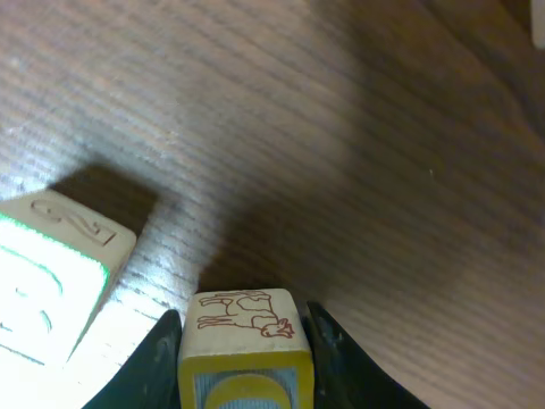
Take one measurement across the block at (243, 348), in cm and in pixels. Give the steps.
Actual size ≈ 2.9 cm
Endpoints: (181, 348), (309, 348)
Apparent size = 309 - 181 = 128 px
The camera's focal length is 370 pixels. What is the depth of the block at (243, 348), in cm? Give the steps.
Distance from the camera = focal length * actual size / apparent size = 370 * 2.9 / 128 = 8.4 cm
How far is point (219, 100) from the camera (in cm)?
10.3
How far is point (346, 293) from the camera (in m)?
0.113
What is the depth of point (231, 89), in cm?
10.2
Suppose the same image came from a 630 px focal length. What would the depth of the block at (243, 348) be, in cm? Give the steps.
Distance from the camera = focal length * actual size / apparent size = 630 * 2.9 / 128 = 14.3 cm
